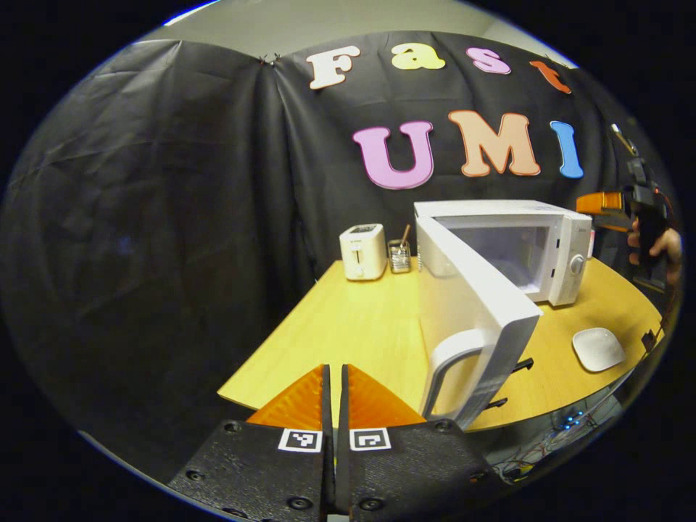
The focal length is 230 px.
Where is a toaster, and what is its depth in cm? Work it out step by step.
Location: (363, 251)
Opposite edges: (342, 255), (385, 250)
Apparent size = sqrt((385 - 342)**2 + (255 - 250)**2) = 43 px
Real size ~ 13.5 cm
Depth = focal length * real size / apparent size = 230 * 13.5 / 43 = 72.2 cm
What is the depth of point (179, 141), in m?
0.43
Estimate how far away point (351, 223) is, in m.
0.92
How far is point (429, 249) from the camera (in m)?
0.30
